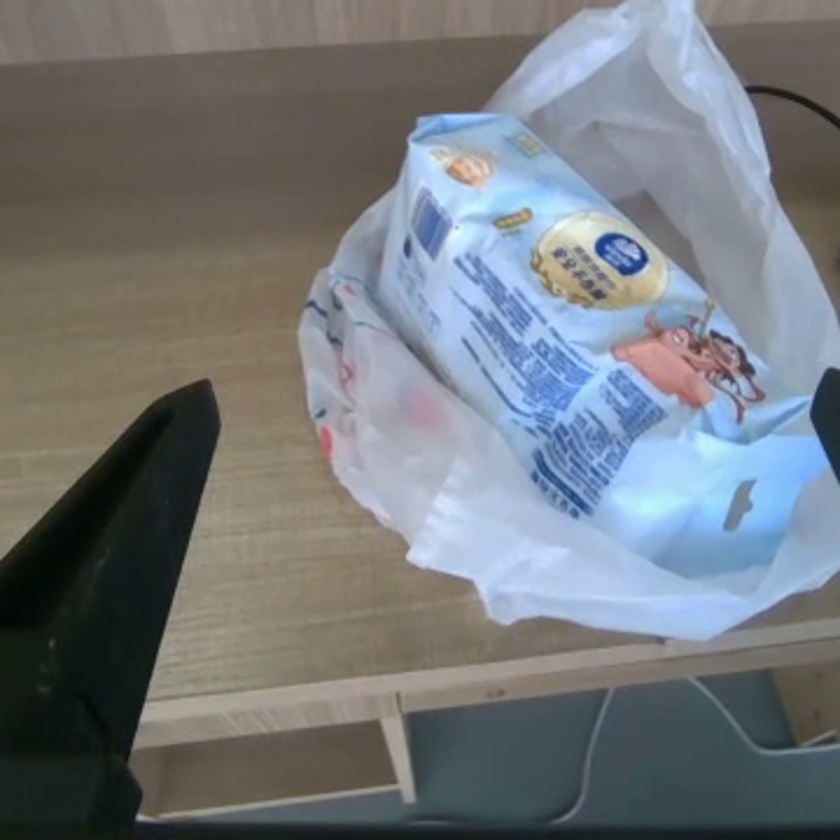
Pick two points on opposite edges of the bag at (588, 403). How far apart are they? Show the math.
Real size ≈ 25.0 cm
Endpoints: (473, 118), (683, 637)
Size in the image = √((683 − 473)² + (637 − 118)²) = 560 px
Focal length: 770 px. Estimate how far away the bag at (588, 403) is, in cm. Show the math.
Depth = focal length × real size ÷ size in the image = 770 × 25.0 ÷ 560 = 34.4 cm
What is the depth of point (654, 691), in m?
1.041
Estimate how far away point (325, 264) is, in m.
0.446
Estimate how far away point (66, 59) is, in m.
0.534
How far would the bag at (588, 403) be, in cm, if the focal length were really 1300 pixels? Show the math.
Depth = focal length × real size ÷ size in the image = 1300 × 25.0 ÷ 560 = 58.0 cm
